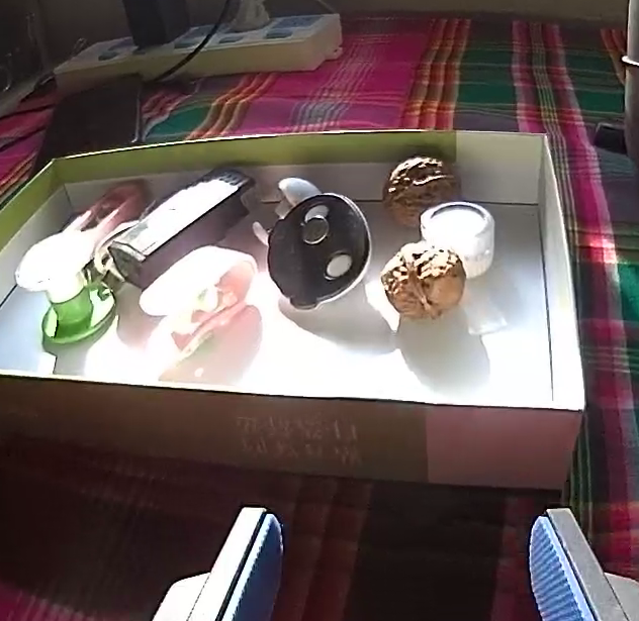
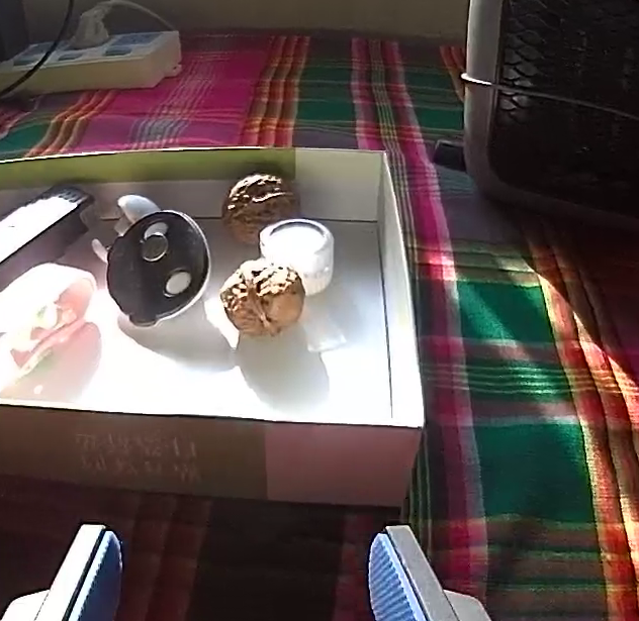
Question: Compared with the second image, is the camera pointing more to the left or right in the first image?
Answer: Left.

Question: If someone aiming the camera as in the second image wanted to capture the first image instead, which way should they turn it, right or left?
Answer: Left.

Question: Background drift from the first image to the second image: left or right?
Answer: Left.

